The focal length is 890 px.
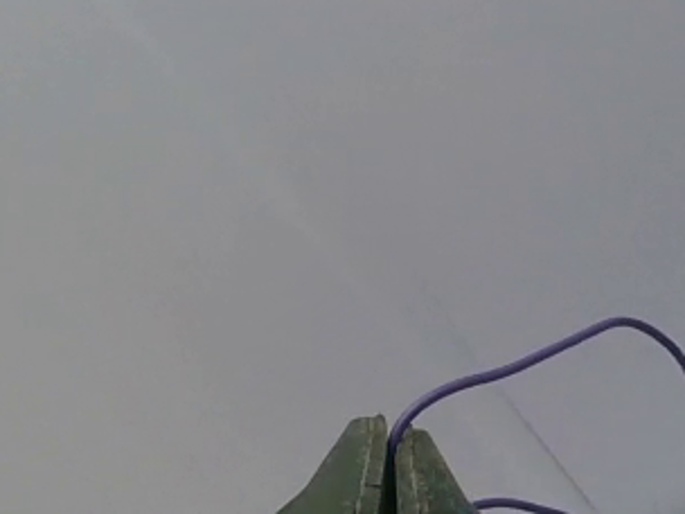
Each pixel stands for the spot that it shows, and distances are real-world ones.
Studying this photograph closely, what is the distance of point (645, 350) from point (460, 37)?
243 millimetres

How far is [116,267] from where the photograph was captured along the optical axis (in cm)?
55.8

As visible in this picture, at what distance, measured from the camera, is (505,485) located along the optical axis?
622 millimetres

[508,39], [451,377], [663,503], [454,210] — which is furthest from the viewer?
[663,503]

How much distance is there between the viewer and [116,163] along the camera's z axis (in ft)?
1.76

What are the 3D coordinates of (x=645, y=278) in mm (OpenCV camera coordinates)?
(199, 14, 568)

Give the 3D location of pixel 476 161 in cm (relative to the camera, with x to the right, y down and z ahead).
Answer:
(8.2, -5.8, 54.2)

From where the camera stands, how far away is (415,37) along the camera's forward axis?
0.52 metres

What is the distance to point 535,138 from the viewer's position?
0.54 metres

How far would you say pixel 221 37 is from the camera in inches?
20.26

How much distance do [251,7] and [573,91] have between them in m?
0.19

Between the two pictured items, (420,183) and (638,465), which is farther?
(638,465)

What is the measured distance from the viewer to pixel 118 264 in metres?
0.56

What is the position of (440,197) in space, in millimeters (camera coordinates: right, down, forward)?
(61, -36, 548)

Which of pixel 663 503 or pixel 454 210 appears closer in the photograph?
pixel 454 210

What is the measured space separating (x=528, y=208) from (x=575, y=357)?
11.2cm

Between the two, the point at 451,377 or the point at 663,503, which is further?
the point at 663,503

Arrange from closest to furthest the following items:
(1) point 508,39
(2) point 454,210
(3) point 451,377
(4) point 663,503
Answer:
(1) point 508,39 → (2) point 454,210 → (3) point 451,377 → (4) point 663,503

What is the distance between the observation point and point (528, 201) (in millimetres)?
550

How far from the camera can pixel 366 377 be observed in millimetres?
590

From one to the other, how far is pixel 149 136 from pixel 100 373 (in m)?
0.16

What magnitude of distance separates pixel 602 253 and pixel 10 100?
36.8 cm

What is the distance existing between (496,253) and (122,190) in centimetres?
23.2
